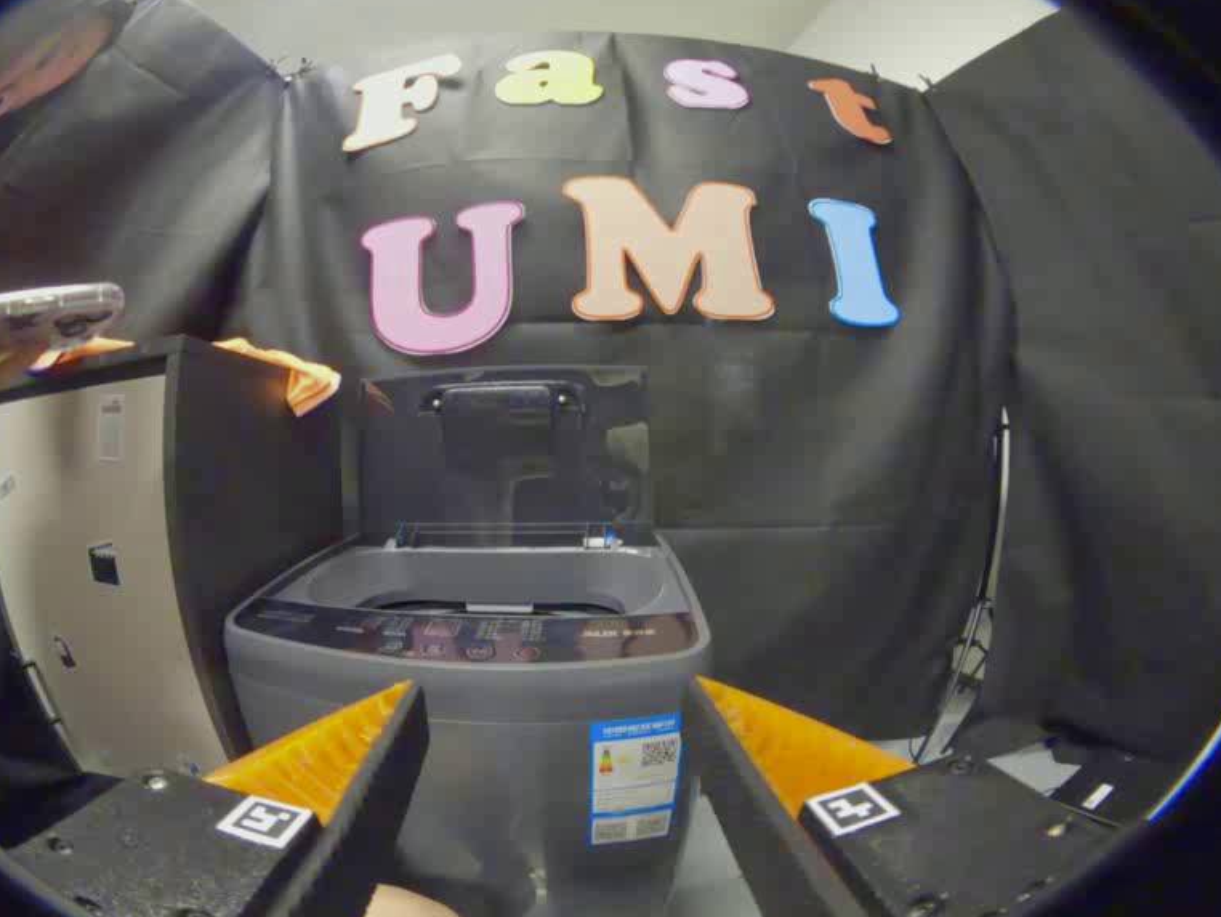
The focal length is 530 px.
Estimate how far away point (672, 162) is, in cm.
75.0
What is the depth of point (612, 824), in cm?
30.0
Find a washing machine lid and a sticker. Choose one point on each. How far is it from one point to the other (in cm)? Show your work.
Washing machine lid: at (502, 449), depth ~ 67.1 cm
Sticker: at (636, 746), depth ~ 29.6 cm
Gap in the image plane ~ 27.0 cm
Depth gap = 67.1 - 29.6 = 37.5 cm
Total distance = sqrt(gap in the image plane**2 + depth gap**2) = sqrt(27.0**2 + 37.5**2) = 46.2 cm
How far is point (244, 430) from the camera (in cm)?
43.9
